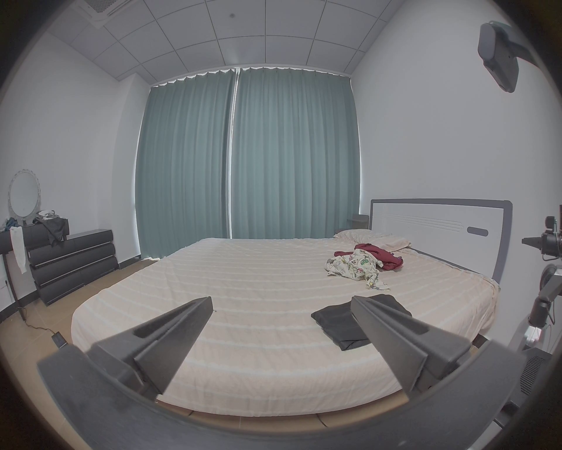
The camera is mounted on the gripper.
distant one of the spot at pixel 212,121, the spot at pixel 145,270 ... spot at pixel 212,121
estimated depth of the spot at pixel 250,208 (metres) ... 1.9
the spot at pixel 278,351 distance to camera (metres) ... 0.3
the spot at pixel 389,141 vs the spot at pixel 261,342 nearer ... spot at pixel 261,342
